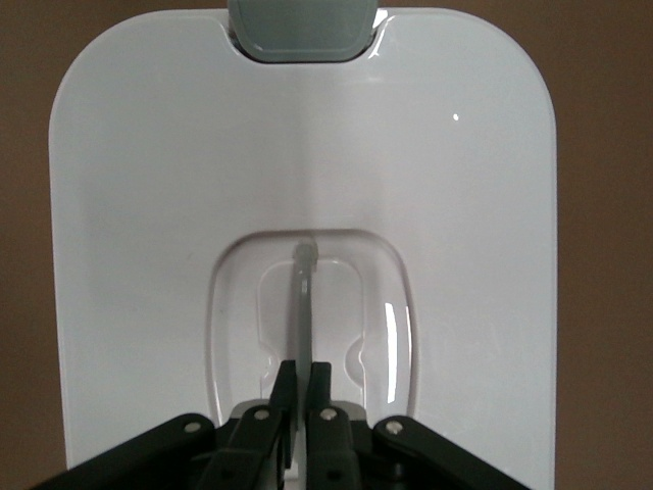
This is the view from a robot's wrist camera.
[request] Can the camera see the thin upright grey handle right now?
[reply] Yes
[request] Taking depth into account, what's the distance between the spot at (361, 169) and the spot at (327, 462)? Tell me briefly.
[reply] Around 4.8 inches, point to point.
